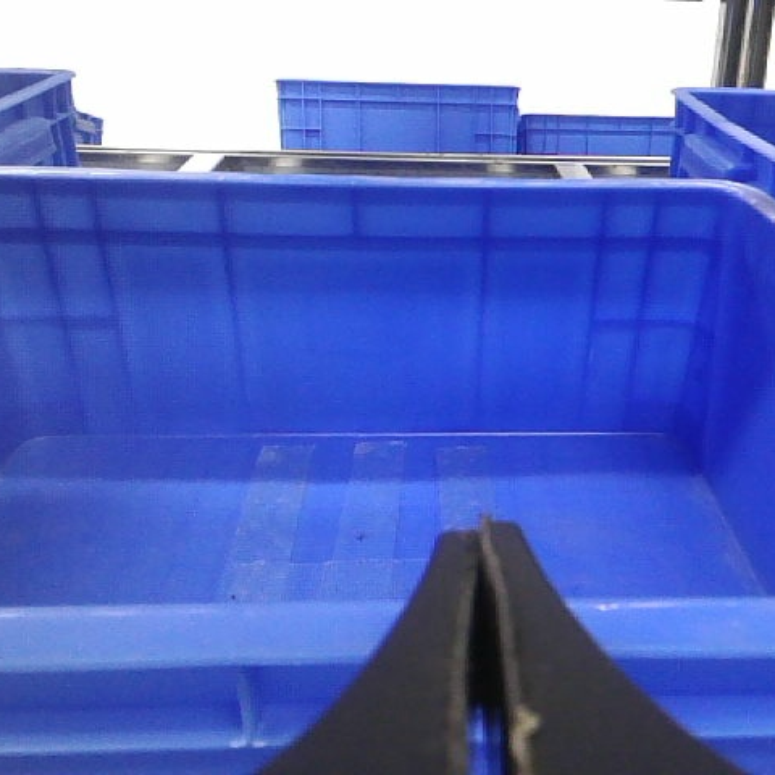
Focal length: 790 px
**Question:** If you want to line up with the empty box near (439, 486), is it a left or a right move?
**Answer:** Left

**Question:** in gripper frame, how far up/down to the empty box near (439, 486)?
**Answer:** 13.5 centimetres down

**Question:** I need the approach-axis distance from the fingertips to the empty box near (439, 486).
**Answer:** 27.4 centimetres

